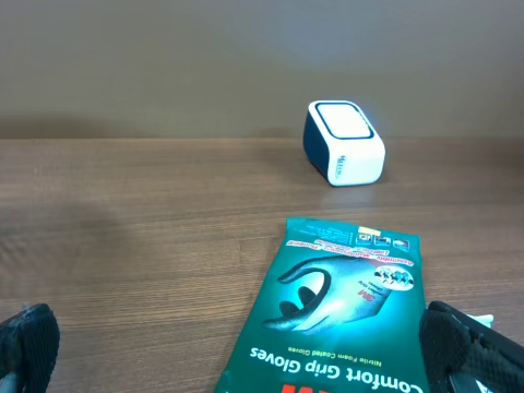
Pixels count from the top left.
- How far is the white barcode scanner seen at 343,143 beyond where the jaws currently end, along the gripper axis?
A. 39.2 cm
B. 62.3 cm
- A
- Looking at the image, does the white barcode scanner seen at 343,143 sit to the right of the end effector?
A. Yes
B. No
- A
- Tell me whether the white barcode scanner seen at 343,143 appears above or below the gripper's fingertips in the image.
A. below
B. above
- B
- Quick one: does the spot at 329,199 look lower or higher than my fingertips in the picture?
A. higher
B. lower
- A
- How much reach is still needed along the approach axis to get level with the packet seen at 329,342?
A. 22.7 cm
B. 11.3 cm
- B
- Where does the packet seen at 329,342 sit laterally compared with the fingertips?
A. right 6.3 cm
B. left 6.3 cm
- A
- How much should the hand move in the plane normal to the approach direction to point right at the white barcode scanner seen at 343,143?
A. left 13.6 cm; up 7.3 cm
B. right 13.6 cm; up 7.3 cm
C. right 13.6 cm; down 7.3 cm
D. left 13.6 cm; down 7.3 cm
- C
